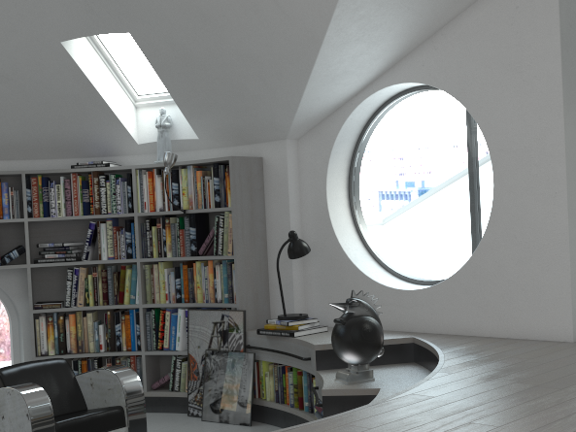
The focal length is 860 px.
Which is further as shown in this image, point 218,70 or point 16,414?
point 218,70

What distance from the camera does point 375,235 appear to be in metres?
26.5

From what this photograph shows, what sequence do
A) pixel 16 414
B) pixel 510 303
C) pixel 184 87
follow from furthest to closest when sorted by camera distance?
pixel 184 87
pixel 510 303
pixel 16 414

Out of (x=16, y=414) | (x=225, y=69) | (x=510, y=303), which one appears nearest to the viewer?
(x=16, y=414)

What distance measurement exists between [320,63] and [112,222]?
250cm

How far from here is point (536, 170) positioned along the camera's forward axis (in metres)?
5.39

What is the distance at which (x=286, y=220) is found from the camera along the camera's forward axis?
6773 mm

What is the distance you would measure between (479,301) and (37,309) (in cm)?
365

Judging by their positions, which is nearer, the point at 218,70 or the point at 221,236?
the point at 218,70

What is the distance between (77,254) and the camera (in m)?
7.21

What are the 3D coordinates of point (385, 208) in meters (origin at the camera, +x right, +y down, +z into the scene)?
(4.12, -0.32, 36.55)

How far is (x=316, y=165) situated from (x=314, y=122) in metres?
0.33

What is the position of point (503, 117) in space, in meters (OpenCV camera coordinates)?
(1.39, -0.63, 5.55)

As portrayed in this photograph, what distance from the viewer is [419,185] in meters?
36.4

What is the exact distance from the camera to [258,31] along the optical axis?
221 inches

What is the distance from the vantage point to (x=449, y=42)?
5825mm

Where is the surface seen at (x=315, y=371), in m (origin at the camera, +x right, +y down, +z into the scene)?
(0.18, 1.04, 5.71)

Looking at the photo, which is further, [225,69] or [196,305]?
[196,305]

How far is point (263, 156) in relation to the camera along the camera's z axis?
22.7 feet

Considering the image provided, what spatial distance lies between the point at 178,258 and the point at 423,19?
276 centimetres

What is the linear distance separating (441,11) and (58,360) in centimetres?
337

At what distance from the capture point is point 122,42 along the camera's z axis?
20.8 meters

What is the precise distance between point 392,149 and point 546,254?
31.5 metres
